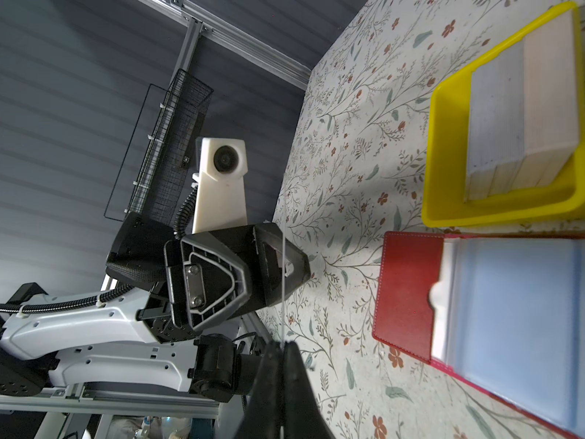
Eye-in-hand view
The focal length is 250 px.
Say the depth of the spot at x=72, y=337. Give it in cm. Answer in JSON.
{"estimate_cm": 30.1}

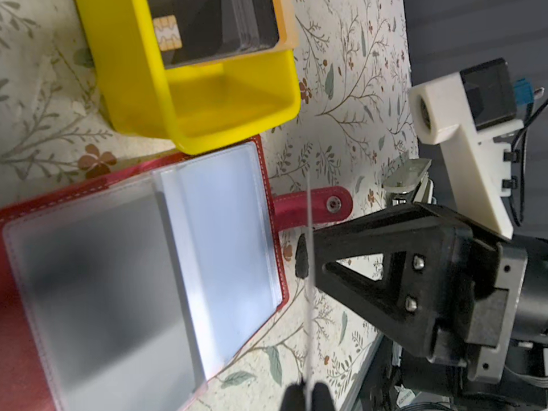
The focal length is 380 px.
Say the depth of the spot at x=236, y=165. Give it in cm. Answer in JSON.
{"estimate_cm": 20.2}

